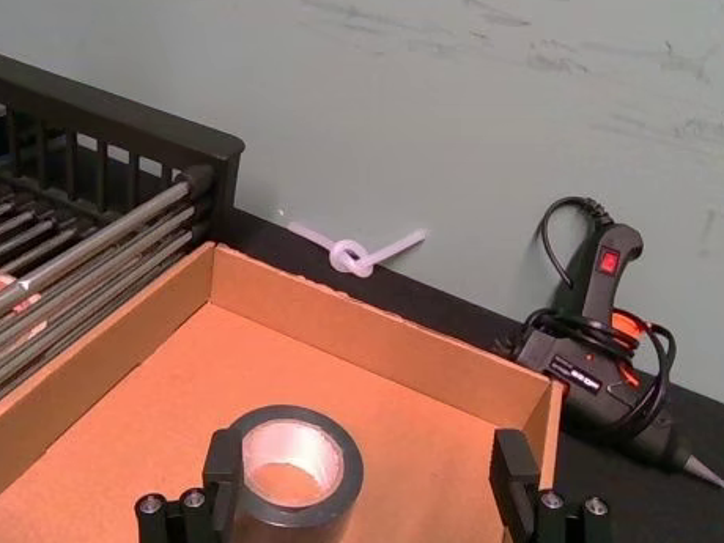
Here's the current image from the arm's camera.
Can you tell how far the point at <210, 206> is from the camera? Round it. Tell me briefly. Depth: 13 in.
Need the closer of the point at <583, 7> and the point at <389, 49> to the camera. Tell me briefly. The point at <583, 7>, it seems.
The point at <606, 490> further away than the point at <51, 216>? no
Please compute the straight-line distance between the point at <51, 216> and the point at <583, 7>. Round it. Tell me briefly. Somewhere around 13 in.
Say how far the point at <389, 49> is from the point at <457, 441>. Round it. Answer in a sentence. The distance is about 9 in.
How far from the camera would you say the point at <457, 441> is? Round it. Tell me briefly. Depth: 12 in.
